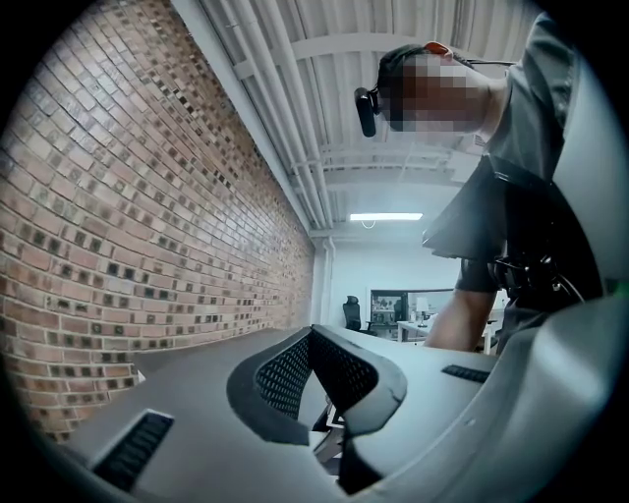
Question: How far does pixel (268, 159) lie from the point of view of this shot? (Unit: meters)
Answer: around 1.395 meters

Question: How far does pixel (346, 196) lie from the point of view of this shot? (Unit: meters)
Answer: around 2.619 meters

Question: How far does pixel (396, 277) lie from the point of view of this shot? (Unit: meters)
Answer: around 3.150 meters

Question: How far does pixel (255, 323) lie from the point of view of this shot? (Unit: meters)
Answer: around 1.222 meters

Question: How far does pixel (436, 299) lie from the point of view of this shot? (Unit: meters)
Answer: around 2.985 meters

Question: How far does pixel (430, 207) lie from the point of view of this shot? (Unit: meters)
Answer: around 2.411 meters

